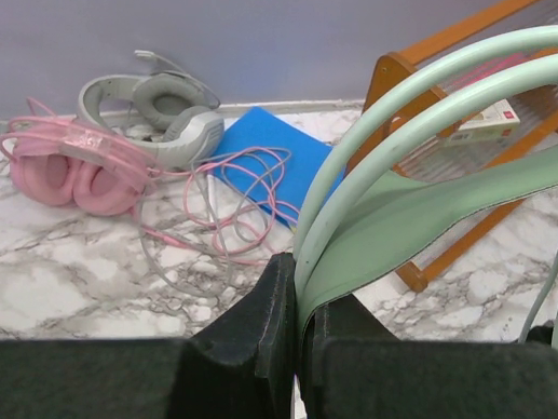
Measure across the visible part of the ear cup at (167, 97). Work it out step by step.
Physical size ≈ 9.8 cm
Edges: (140, 113), (192, 83)
Size in pixels = sqrt((192 - 140)^2 + (113 - 83)^2) = 60 px
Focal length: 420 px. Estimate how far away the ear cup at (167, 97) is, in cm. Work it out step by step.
Distance from the camera = focal length * physical size / size in pixels = 420 * 9.8 / 60 = 68.6 cm
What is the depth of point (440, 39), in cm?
46.9
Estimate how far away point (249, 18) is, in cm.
62.1
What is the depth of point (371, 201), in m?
0.117
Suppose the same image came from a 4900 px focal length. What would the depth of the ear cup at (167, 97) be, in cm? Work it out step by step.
Distance from the camera = focal length * physical size / size in pixels = 4900 * 9.8 / 60 = 800.3 cm
